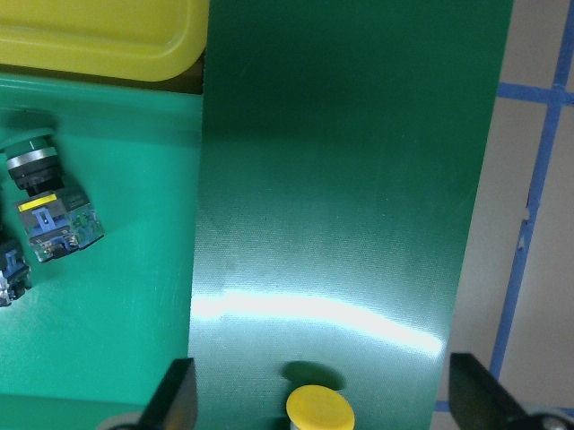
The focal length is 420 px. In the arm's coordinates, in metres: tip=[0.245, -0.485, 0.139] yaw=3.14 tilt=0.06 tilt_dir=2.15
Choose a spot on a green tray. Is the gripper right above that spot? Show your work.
Green tray: at (92, 338)
Spot straight below the gripper: (306, 297)
Error right in the image: about -0.153 m
Error up in the image: about -0.050 m
Image right, in the arm's axes = (cos(yaw), sin(yaw)) = (cos(3.14), sin(3.14)) = (-1.000, 0.002)
Image up, in the arm's axes = (-sin(yaw), cos(yaw)) = (-0.002, -1.000)
Move = error right * image right + error up * image up = -0.153 * (-1.000, 0.002) + (-0.050) * (-0.002, -1.000) = (0.153, 0.050) m
Target = tip + move = (0.245, -0.485) + (0.153, 0.050) = (0.398, -0.435) m
Length of the move = sqrt(0.153^2 + 0.050^2) = 0.161 m
Lined up (within 0.02 m)? 0.161 >= 0.02, so no
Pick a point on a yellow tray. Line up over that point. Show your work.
Yellow tray: at (130, 39)
Spot straight below the gripper: (306, 297)
Error right in the image: about -0.105 m
Error up in the image: about 0.154 m
Image right, in the arm's axes = (cos(yaw), sin(yaw)) = (cos(3.14), sin(3.14)) = (-1.000, 0.002)
Image up, in the arm's axes = (-sin(yaw), cos(yaw)) = (-0.002, -1.000)
Move = error right * image right + error up * image up = -0.105 * (-1.000, 0.002) + 0.154 * (-0.002, -1.000) = (0.105, -0.154) m
Target = tip + move = (0.245, -0.485) + (0.105, -0.154) = (0.350, -0.639) m
Length of the move = sqrt(0.105^2 + (-0.154)^2) = 0.186 m
Lined up before moving (within 0.02 m)? 0.186 >= 0.02, so no
